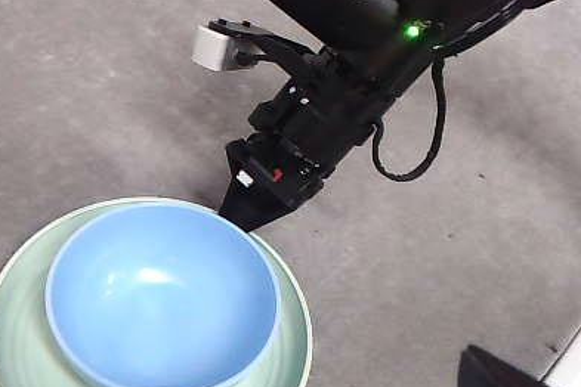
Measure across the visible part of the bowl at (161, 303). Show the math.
Actual size ≈ 13.7 cm
Opposite edges: (85, 379), (237, 226)
Size in pixels = √((237 - 85)² + (379 - 226)²) = 216 px
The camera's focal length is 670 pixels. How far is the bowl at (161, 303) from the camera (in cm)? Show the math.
Distance from the camera = focal length · actual size / size in pixels = 670 · 13.7 / 216 = 42.5 cm
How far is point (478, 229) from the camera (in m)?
0.53
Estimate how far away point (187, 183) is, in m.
0.52
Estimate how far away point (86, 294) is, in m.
0.43
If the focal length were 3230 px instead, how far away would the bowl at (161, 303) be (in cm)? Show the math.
Distance from the camera = focal length · actual size / size in pixels = 3230 · 13.7 / 216 = 204.9 cm
